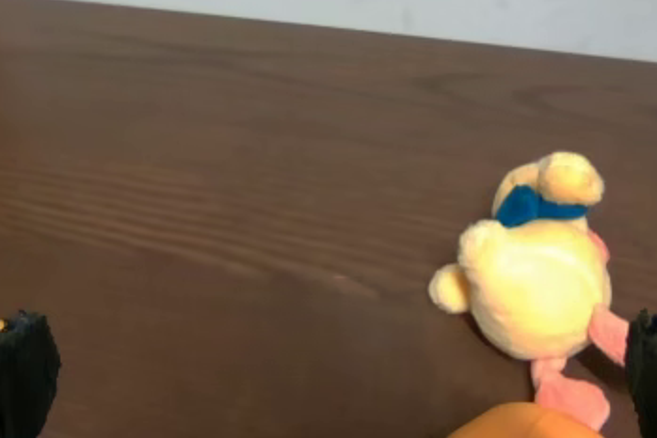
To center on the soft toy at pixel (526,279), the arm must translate right.
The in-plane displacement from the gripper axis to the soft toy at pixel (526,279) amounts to 8.3 cm right and 10.2 cm down.
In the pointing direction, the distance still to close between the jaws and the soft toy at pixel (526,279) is 13.9 cm.
